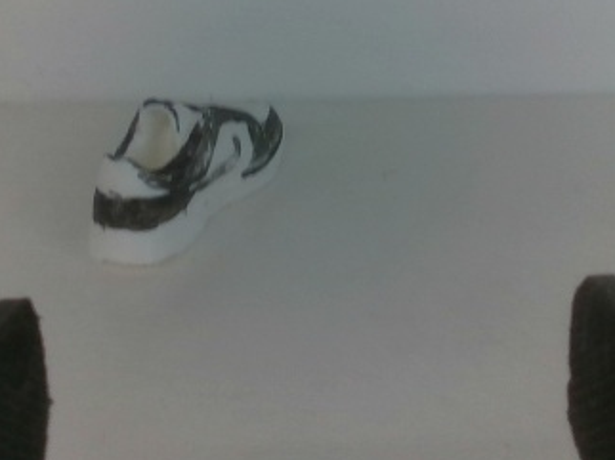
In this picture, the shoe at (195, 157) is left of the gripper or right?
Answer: Left, no doubt.
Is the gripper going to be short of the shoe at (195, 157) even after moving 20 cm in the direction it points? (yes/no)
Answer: Yes
